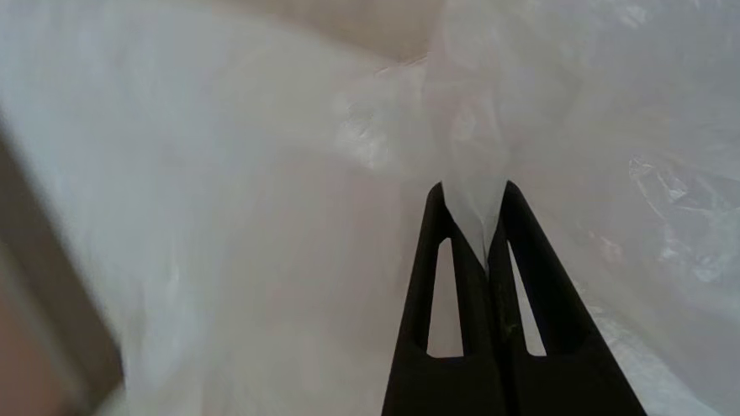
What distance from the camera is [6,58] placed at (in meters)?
0.341

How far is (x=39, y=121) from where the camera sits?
357mm

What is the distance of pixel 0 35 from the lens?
33.5 cm

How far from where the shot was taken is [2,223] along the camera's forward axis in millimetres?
356

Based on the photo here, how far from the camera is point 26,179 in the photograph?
0.374 meters

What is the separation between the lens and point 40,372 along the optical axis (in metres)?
0.373

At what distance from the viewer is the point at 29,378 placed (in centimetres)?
36.5

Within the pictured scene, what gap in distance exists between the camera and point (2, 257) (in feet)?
1.160

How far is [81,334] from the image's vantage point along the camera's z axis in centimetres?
40.2
